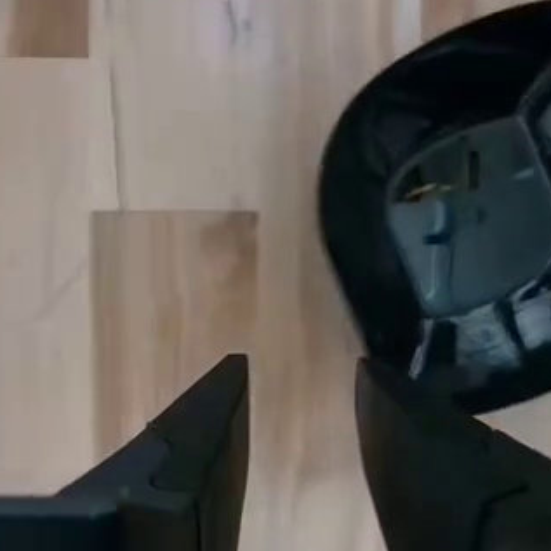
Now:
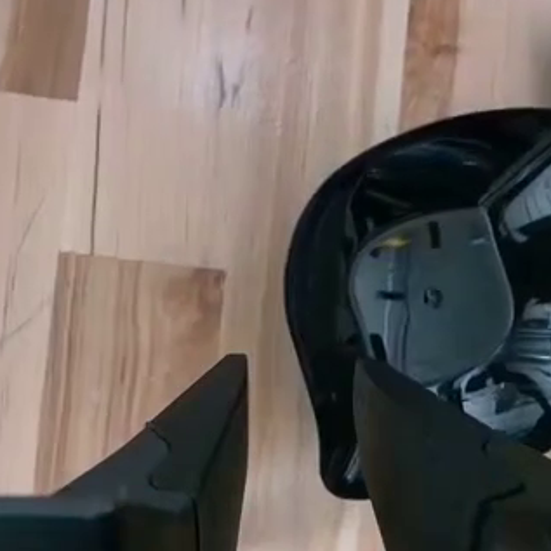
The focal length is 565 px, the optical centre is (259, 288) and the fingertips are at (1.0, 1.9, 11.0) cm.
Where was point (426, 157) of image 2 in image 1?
[450, 66]
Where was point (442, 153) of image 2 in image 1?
[467, 60]
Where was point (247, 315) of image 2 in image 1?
[284, 253]
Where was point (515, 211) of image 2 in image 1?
out of view
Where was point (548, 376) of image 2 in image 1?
out of view
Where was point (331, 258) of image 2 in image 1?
[362, 190]
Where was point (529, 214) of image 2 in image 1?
out of view
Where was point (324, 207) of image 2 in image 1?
[351, 131]
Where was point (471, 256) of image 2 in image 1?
[512, 169]
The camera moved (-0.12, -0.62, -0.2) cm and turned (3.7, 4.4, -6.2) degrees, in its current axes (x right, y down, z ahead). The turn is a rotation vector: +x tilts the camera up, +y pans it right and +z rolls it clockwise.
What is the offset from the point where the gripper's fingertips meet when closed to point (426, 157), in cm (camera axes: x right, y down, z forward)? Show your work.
Same point in image 1: (450, 66)
Lens distortion: small
Corrected for the turn = (450, 66) rotated by (-3.7, -4.4, 6.2) degrees = (419, 130)
Parallax in y = 130 − 157 = -27 px
Pixels from centre = 130 − 288 = -158 px
Depth = (focal length × move down − pixels from centre × move ahead) / parallax = (565 × (-0.62) − (-158) × (-0.2)) / (-27) = (-350.3 − 31.6) / (-27) = -381.9 / (-27) = 14.1 cm
Right of the camera = (x − centre x) × depth / focal length = (426 − 259) × 14.1 / 565 = 4.2 cm
Down from the camera = (y − centre y) × depth / focal length = (157 − 288) × 14.1 / 565 = -3.3 cm
From the fingertips = (right, down, depth) − fingertips = (4.2, -3.3, 14.1) − (1.0, 1.9, 11.0) = (3.2, -5.2, 3.1) cm
Would the fingertips close on that exact spot? no
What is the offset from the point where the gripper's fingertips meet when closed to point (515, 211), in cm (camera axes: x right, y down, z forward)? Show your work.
Same point in image 1: out of view, so can't triangulate
Depth by eye ≈ 13.9 cm
Right of the camera = (x − centre x) × depth / focal length = (515 − 259) × 13.9 / 565 = 6.3 cm
Down from the camera = (y − centre y) × depth / focal length = (211 − 288) × 13.9 / 565 = -1.9 cm
From the fingertips = (right, down, depth) − fingertips = (6.3, -1.9, 13.9) − (1.0, 1.9, 11.0) = (5.3, -3.8, 2.9) cm
Would the fingertips close on that exact spot? no
